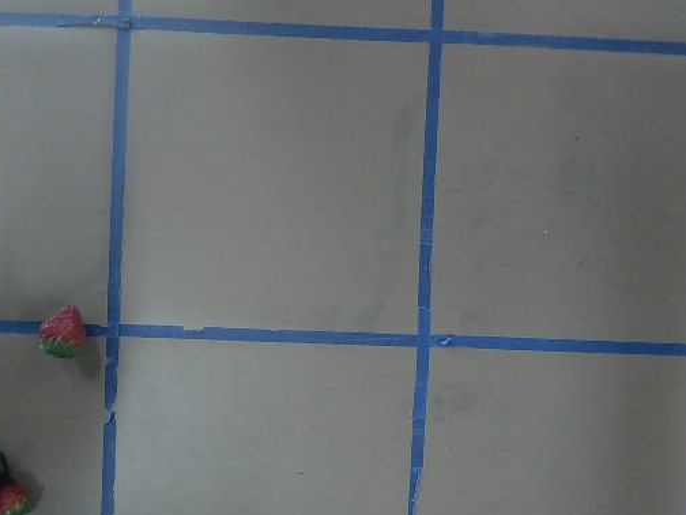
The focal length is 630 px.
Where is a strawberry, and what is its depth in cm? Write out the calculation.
Position in the image: (61, 337)
Edge pixels: (42, 350), (82, 322)
Size in pixels = √((82 − 42)² + (350 − 322)²) = 49 px
Actual size ≈ 3.6 cm
Distance = focal length × actual size / size in pixels = 630 × 3.6 / 49 = 46.3 cm
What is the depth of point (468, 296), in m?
0.501
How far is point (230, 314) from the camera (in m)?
0.496
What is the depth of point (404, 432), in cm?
50.3
